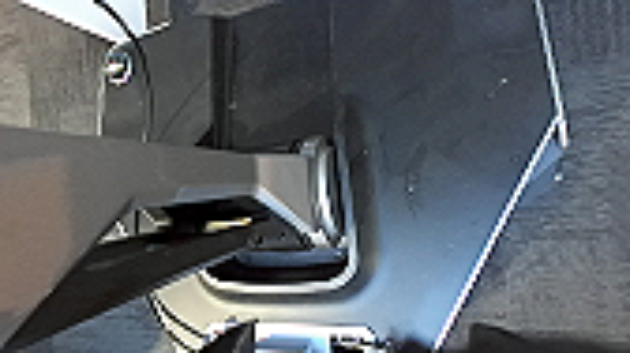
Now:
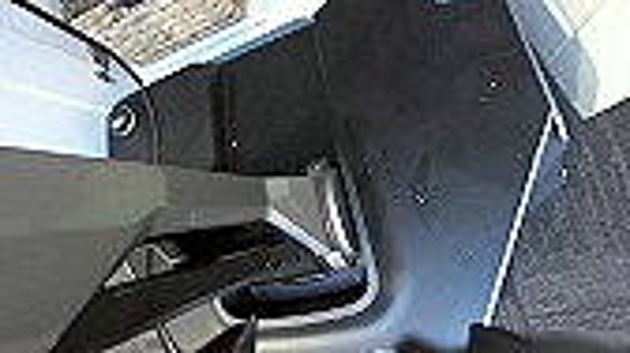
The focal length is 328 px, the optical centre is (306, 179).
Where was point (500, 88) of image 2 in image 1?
[510, 85]
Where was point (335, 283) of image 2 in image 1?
[317, 256]
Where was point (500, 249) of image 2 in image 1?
[478, 248]
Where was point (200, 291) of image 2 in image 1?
[182, 265]
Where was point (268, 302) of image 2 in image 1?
[251, 267]
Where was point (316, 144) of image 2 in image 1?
[316, 118]
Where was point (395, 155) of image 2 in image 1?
[393, 141]
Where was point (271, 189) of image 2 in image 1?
[262, 167]
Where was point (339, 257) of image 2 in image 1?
[322, 236]
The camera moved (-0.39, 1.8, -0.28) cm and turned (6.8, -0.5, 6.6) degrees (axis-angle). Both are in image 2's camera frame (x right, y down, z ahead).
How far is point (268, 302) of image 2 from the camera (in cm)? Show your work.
Same point in image 1: (251, 267)
Lens distortion: small
Corrected for the turn = (251, 267) rotated by (-6.8, 0.5, -6.6) degrees = (265, 316)
Shift in y = 316 - 302 = 14 px
Pixels from centre = 316 - 179 = 137 px
Depth = (focal length * move down - pixels from centre * move ahead) / shift = (328 * 1.8 - 137 * (-0.28)) / 14 = (590.4 - (-38.36)) / 14 = 628.76 / 14 = 44.9 cm
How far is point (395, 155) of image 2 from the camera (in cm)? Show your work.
Same point in image 1: (393, 141)
Lens distortion: small
Corrected for the turn = (393, 141) rotated by (-6.8, 0.5, -6.6) degrees = (393, 170)
Shift in y = 170 - 155 = 15 px
Pixels from centre = 170 - 179 = -9 px
Depth = (focal length * move down - pixels from centre * move ahead) / shift = (328 * 1.8 - (-9) * (-0.28)) / 15 = (590.4 - 2.52) / 15 = 587.88 / 15 = 39.2 cm
